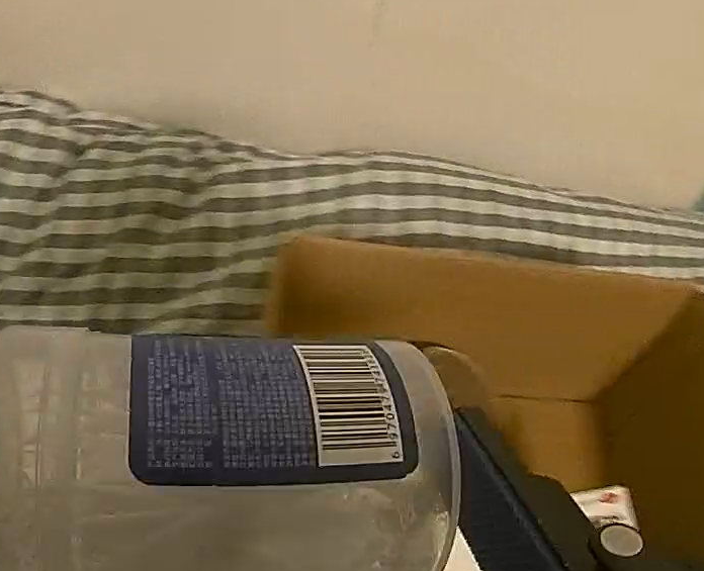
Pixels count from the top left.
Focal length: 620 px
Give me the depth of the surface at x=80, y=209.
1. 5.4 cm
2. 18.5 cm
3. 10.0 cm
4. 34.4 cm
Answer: 4
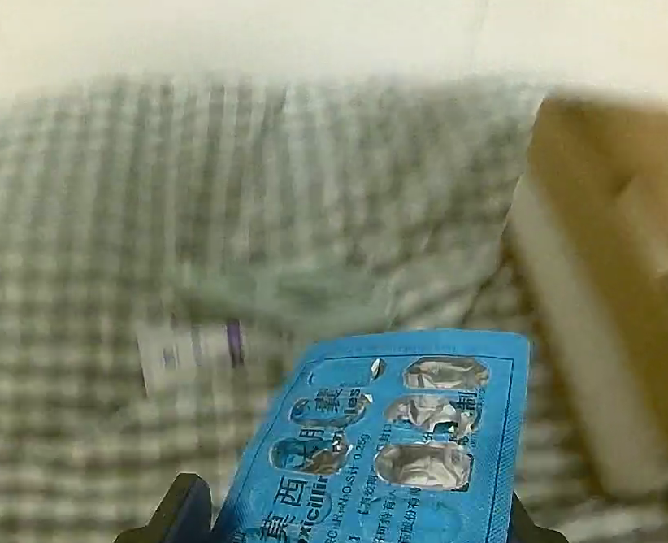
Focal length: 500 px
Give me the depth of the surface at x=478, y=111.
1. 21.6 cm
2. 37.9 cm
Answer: 2
